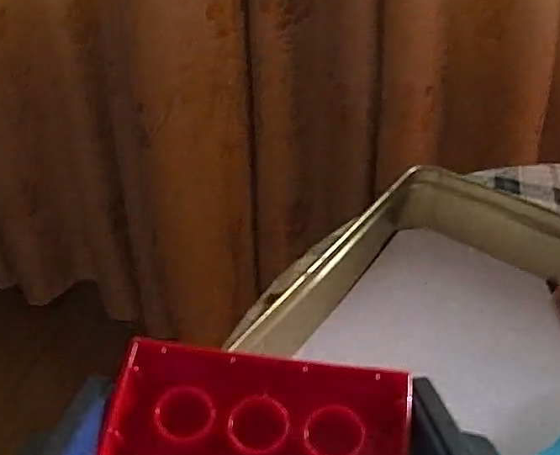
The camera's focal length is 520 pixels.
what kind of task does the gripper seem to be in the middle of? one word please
sorting

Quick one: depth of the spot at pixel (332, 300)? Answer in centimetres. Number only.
23.3

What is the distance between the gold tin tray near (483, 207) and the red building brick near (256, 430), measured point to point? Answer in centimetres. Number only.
20.9

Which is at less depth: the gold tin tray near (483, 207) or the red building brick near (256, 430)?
red building brick

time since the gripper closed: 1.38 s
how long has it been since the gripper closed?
it's been 1.38 s since the gripper closed.

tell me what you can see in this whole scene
a red toy brick with round tubes on its underside is at the bottom, between the dark jaws of a gripper. behind it on the right is a gold-coloured metal tin with a pale lining, sitting on something with a checked pattern. brown-orange curtains hang across the background.

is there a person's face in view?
no, there's no face anywhere in the picture.

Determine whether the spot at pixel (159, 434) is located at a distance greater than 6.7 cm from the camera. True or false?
True

